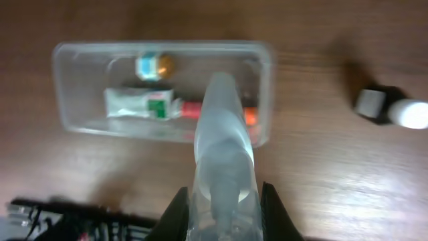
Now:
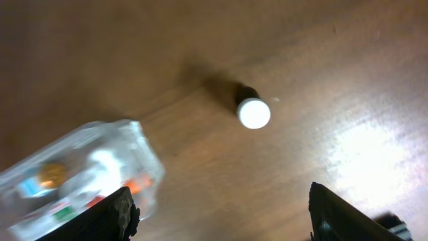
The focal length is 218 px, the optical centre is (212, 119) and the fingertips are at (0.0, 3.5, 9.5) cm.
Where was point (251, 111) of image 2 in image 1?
[419, 114]
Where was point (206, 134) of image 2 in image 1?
[316, 109]
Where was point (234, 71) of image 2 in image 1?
[378, 69]
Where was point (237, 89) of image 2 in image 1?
[370, 84]
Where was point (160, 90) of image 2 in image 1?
[302, 48]
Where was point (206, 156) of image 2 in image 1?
[300, 127]
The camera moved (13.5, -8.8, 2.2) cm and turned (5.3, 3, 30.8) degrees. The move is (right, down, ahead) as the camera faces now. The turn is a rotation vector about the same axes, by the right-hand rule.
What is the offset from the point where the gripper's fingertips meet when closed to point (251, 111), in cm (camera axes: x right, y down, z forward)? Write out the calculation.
In image 1: (419, 114)
Lens distortion: small
Corrected for the turn = (419, 114) rotated by (-5.3, -3, -30.8) degrees = (371, 37)
Disparity in x = 371 - 251 = 120 px
Pixels from centre = 371 - 212 = 159 px
Depth = (focal length * move right - pixels from centre * move ahead) / disparity = (218 * 13.5 - 159 * 2.2) / 120 = (2943 - 349.8) / 120 = 2593.2 / 120 = 21.6 cm
Right of the camera = (x - centre x) * depth / focal length = (251 - 212) * 21.6 / 218 = 3.9 cm
Down from the camera = (y - centre y) * depth / focal length = (111 - 119) * 21.6 / 218 = -0.8 cm
From the fingertips = (right, down, depth) - fingertips = (3.9, -0.8, 21.6) - (0.0, 3.5, 9.5) = (3.9, -4.3, 12.1) cm
Between the fingers? no
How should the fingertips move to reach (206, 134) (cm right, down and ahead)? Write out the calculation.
In image 1: (316, 109)
Lens distortion: small
Corrected for the turn = (316, 109) rotated by (-5.3, -3, -30.8) degrees = (288, 81)
Disparity in x = 288 - 206 = 82 px
Pixels from centre = 288 - 212 = 76 px
Depth = (focal length * move right - pixels from centre * move ahead) / disparity = (218 * 13.5 - 76 * 2.2) / 82 = (2943 - 167.2) / 82 = 2775.8 / 82 = 33.9 cm
Right of the camera = (x - centre x) * depth / focal length = (206 - 212) * 33.9 / 218 = -0.9 cm
Down from the camera = (y - centre y) * depth / focal length = (134 - 119) * 33.9 / 218 = 2.3 cm
From the fingertips = (right, down, depth) - fingertips = (-0.9, 2.3, 33.9) - (0.0, 3.5, 9.5) = (-0.9, -1.2, 24.4) cm
Between the fingers? no
